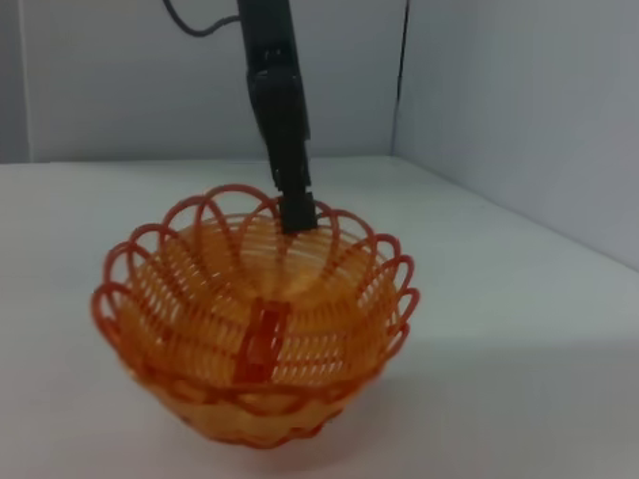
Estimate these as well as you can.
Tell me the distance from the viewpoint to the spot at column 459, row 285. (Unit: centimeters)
Around 58.1 cm
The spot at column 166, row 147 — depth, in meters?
Around 0.877 m
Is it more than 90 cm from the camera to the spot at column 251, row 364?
No
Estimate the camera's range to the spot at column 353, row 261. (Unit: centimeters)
Around 42.6 cm
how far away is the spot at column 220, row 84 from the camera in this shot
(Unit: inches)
Around 34.6 in
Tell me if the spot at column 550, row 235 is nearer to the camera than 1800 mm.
Yes
